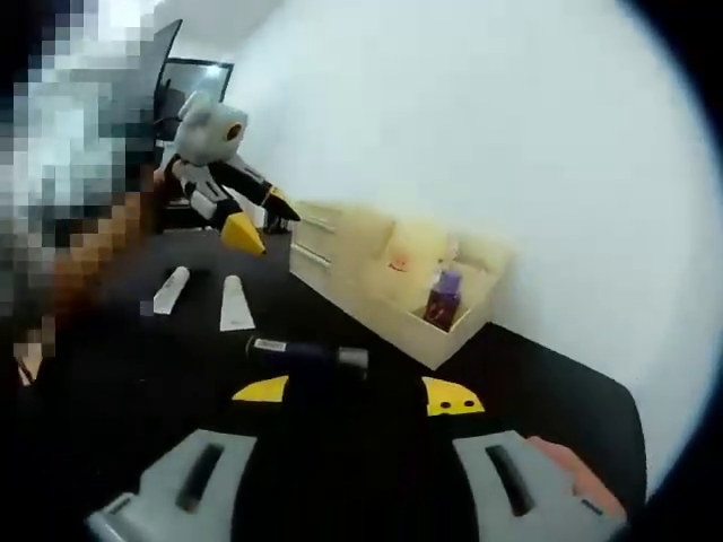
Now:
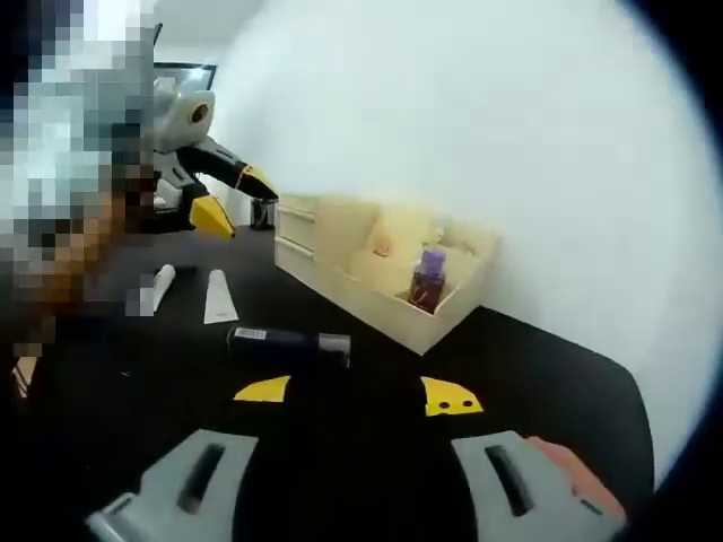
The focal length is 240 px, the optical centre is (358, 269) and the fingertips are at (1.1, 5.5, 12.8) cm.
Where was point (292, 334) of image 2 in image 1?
[311, 347]
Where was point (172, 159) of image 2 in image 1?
[205, 172]
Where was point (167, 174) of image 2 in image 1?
[202, 187]
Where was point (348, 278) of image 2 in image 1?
[363, 291]
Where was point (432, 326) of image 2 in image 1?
[446, 344]
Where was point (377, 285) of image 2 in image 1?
[393, 299]
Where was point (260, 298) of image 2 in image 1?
[275, 306]
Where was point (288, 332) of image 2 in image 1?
[307, 345]
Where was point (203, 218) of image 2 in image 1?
[236, 234]
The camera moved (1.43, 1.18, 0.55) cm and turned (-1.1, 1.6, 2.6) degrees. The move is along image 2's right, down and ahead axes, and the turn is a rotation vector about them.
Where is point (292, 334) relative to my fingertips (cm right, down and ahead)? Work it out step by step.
In image 1: (311, 347)
Lens distortion: too large to triangulate
Depth ≈ 21.4 cm
Right of the camera ≈ -6.3 cm
Down from the camera ≈ 6.1 cm
From the fingertips = (right, down, depth) - fingertips = (-6.3, 6.1, 21.4) - (1.1, 5.5, 12.8) = (-7.4, 0.6, 8.6) cm
Is that point where the fingertips would close? no
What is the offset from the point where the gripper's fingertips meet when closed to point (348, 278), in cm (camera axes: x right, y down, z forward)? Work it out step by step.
In image 1: (363, 291)
Lens distortion: small
Without the rotation = (363, 291) rotated by (1.1, -1.6, -2.6) degrees = (357, 286)
Disparity in x = 357 - 348 = 9 px, too small to triangulate
Depth ≈ 31.6 cm
Right of the camera = (x - centre x) * depth / focal length = (348 - 358) * 31.6 / 240 = -1.3 cm
Down from the camera = (y - centre y) * depth / focal length = (278 - 269) * 31.6 / 240 = 1.2 cm
From the fingertips = (right, down, depth) - fingertips = (-1.3, 1.2, 31.6) - (1.1, 5.5, 12.8) = (-2.4, -4.3, 18.8) cm
Is that point where the fingertips would close? no
